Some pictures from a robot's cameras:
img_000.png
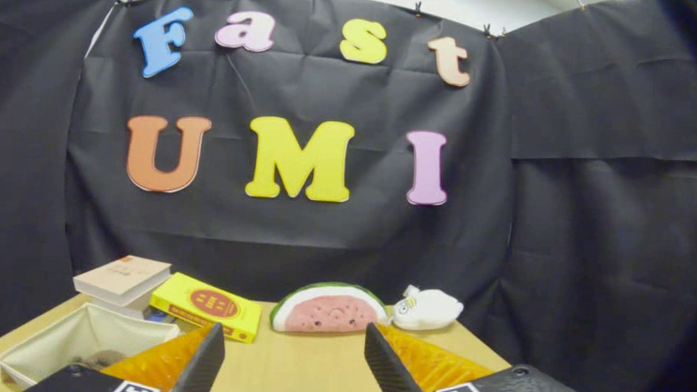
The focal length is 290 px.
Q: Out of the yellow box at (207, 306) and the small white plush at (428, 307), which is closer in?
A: The yellow box is closer.
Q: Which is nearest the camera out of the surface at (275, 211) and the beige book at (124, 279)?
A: It looks like the beige book at (124, 279) is nearer.
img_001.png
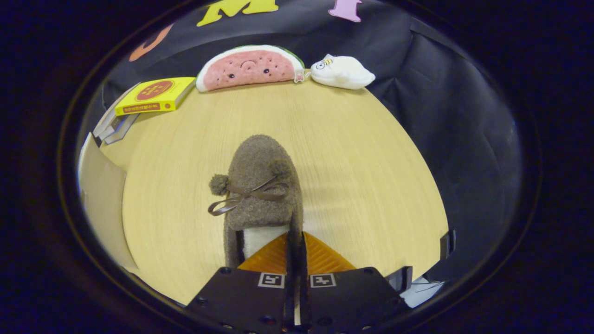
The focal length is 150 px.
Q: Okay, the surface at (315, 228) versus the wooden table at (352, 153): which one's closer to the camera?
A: Should be the surface at (315, 228).
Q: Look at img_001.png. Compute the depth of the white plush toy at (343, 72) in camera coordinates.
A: Approximately 30.4 centimetres.
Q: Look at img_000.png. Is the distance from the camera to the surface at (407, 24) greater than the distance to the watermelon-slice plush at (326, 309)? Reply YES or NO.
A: YES
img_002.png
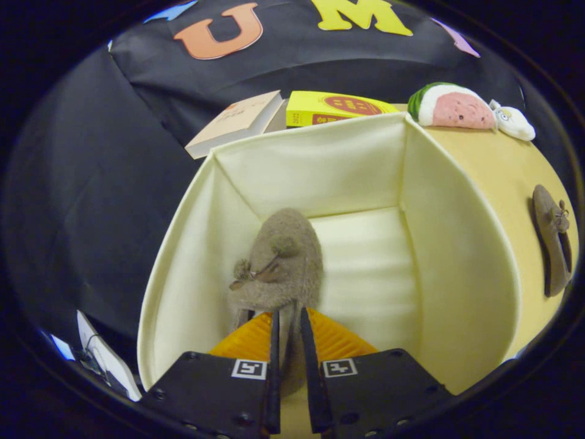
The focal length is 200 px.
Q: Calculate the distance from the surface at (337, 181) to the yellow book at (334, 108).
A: ~23.6 centimetres
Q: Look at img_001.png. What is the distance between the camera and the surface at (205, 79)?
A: Close to 25.4 centimetres.
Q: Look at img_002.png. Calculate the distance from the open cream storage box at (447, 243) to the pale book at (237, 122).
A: My estimate is 39.4 centimetres.
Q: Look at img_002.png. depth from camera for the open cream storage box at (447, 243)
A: I'd say 10.5 centimetres.
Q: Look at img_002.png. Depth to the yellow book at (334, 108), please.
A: Around 31.4 centimetres.
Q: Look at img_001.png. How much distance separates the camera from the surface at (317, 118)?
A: About 29.2 centimetres.
